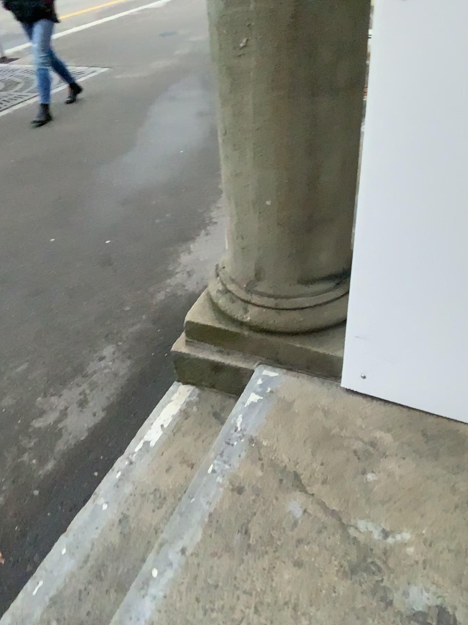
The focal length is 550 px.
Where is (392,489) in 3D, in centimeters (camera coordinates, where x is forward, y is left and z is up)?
(142, -41, -45)

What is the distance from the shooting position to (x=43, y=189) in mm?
3762

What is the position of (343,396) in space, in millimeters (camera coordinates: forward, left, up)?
(1689, -337, -258)

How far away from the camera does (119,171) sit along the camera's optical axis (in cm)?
392

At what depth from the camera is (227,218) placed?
167 cm

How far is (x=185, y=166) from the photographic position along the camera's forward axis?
3911mm

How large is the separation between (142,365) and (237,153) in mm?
1022

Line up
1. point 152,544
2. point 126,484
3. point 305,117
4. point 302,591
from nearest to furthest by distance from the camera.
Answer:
point 302,591
point 305,117
point 152,544
point 126,484

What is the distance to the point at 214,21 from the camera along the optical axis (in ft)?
4.31

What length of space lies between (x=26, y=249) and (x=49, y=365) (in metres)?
1.11

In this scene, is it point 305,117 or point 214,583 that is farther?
point 305,117

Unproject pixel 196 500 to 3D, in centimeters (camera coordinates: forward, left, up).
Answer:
(144, 10, -49)

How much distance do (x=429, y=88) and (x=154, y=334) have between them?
1561mm

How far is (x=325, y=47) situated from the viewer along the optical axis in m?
1.31

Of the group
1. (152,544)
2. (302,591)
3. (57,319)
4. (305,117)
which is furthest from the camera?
(57,319)

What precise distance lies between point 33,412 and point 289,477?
1060 mm

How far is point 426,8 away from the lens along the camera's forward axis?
102 centimetres

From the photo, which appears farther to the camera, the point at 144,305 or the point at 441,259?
the point at 144,305

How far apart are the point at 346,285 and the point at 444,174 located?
58 cm

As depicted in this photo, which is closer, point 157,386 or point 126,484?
point 126,484

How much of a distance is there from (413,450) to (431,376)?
21cm

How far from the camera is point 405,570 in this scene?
4.12 feet

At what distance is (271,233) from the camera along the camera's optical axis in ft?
5.25
